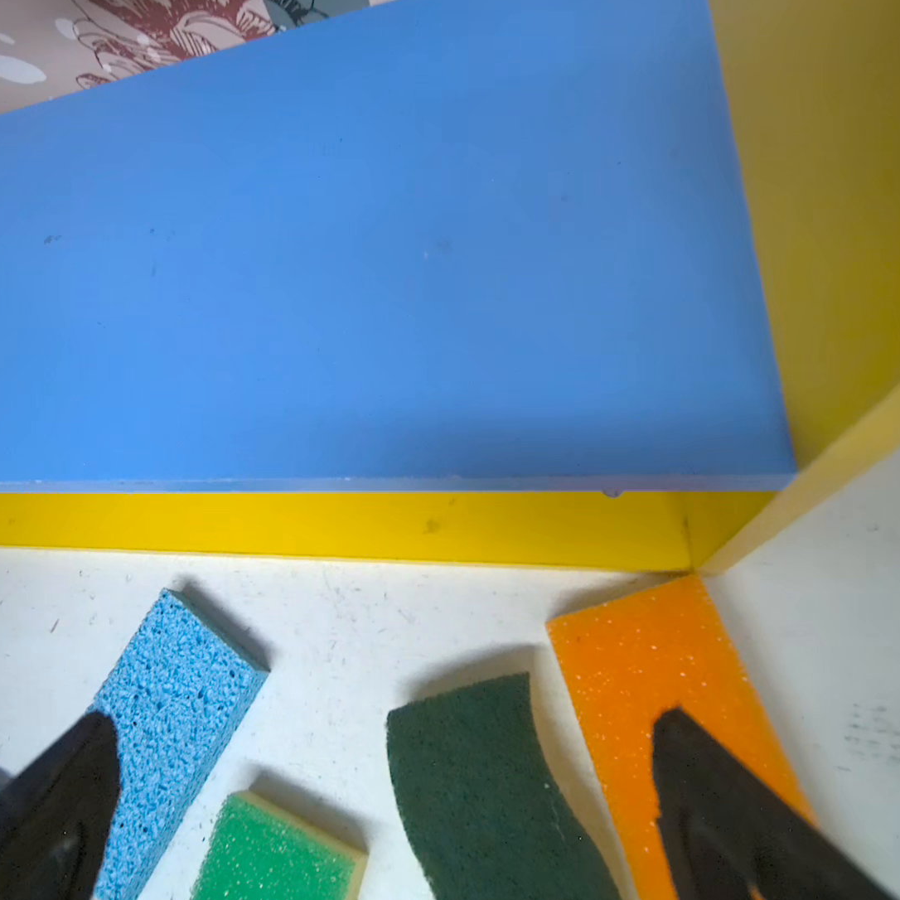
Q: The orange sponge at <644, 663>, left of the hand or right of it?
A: The answer is right.
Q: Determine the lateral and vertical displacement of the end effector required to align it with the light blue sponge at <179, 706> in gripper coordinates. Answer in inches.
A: To center the light blue sponge at <179, 706> on the tool axis, the gripper moves 4.1 in to the left and 6.6 in down.
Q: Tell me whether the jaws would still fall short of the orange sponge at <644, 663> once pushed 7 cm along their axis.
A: yes
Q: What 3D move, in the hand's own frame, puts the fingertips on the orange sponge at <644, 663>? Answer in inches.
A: The hand-frame displacement from the fingertips to the orange sponge at <644, 663> is 4.3 in to the right, 4.0 in down and 4.0 in forward.
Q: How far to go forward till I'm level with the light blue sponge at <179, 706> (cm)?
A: 13.5 cm along the approach axis.
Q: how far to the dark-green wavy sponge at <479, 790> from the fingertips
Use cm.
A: About 16.6 cm from the dark-green wavy sponge at <479, 790>.
